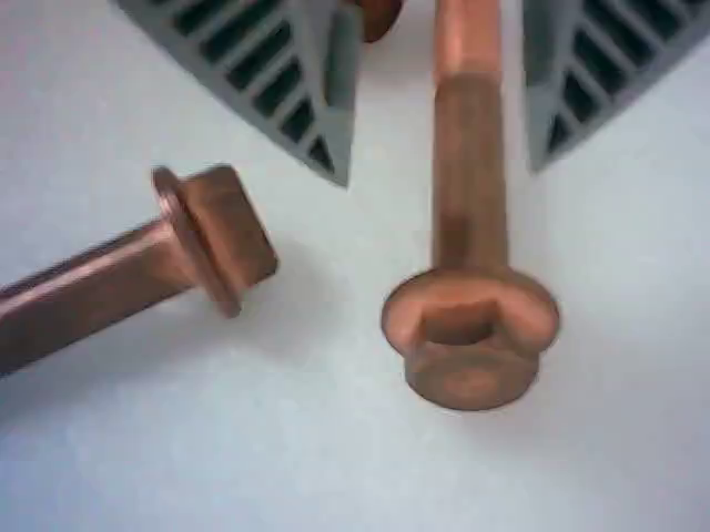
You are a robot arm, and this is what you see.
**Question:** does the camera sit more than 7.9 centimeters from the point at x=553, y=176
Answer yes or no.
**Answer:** Yes.

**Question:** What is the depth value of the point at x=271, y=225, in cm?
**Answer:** From the viewpoint of this photo, the point at x=271, y=225 is 16.6 centimeters away.

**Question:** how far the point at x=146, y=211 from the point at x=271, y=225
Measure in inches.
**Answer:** The actual distance between the point at x=146, y=211 and the point at x=271, y=225 is close to 1.5 inches.

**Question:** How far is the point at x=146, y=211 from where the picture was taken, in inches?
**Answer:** From the viewpoint of this photo, the point at x=146, y=211 is 6.3 inches away.

